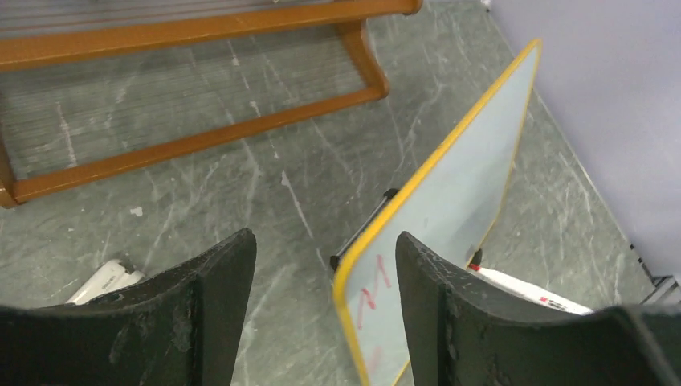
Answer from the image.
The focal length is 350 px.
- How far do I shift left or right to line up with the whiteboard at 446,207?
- 9.6 centimeters right
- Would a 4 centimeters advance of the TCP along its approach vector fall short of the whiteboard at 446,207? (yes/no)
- yes
